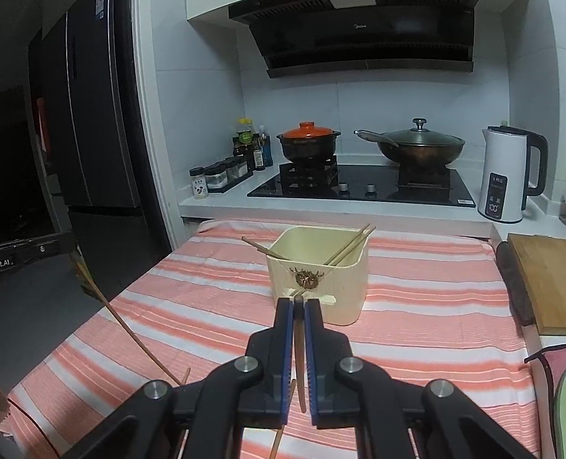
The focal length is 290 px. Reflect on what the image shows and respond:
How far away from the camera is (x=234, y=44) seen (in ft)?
4.07

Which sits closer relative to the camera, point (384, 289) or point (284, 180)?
point (384, 289)

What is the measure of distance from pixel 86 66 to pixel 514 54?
176.7cm

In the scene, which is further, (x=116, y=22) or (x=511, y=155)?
(x=116, y=22)

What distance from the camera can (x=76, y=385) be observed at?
1.241 feet

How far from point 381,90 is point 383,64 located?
0.14m

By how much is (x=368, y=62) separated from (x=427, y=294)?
0.95 meters

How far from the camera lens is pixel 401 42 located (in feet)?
2.88

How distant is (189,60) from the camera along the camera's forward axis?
989mm

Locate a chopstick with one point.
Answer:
[128,328]

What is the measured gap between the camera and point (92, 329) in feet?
1.73

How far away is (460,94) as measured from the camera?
977 mm

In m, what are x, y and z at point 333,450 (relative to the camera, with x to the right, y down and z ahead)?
(0.058, 0.273, 0.281)

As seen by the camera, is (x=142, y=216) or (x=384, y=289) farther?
(x=142, y=216)

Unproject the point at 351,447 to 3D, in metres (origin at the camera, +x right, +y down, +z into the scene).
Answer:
(0.081, 0.270, 0.281)

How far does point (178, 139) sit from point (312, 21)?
0.69 meters

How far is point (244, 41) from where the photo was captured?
48.90 inches

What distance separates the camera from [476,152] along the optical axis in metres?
1.05
